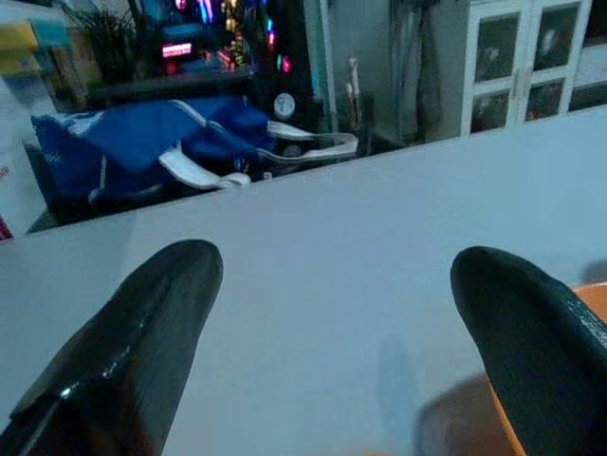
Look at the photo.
Point <524, 337> lies at roughly 2.9 inches from the camera.
The estimated depth of point <526, 368> from the camera is 2.9 inches.
Point <529, 413> has a depth from the camera of 2.9 inches.
